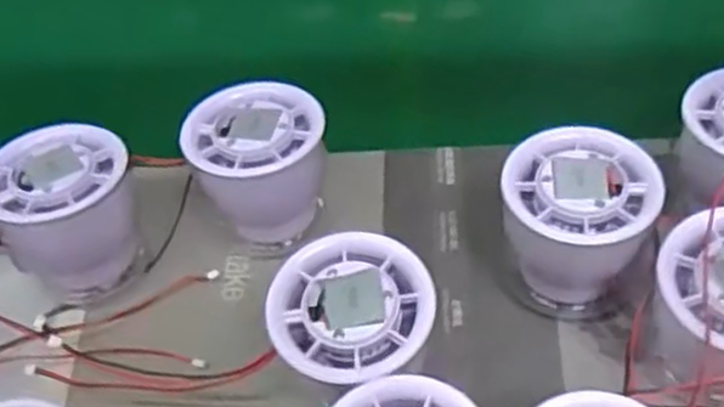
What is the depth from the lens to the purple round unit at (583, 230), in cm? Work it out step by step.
Edges: (583, 125), (583, 311)
True size parallel to the image plane ≈ 7.3 cm
Size in the image = 311 − 125 = 186 px
Focal length ≈ 840 px
Distance from the camera = focal length × true size ÷ size in the image = 840 × 7.3 ÷ 186 = 33.0 cm
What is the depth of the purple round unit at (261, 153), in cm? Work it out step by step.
Edges: (251, 81), (252, 242)
True size parallel to the image plane ≈ 6.9 cm
Size in the image = √((252 − 251)² + (242 − 81)²) = 161 px
Distance from the camera = focal length × true size ÷ size in the image = 840 × 6.9 ÷ 161 = 36.0 cm
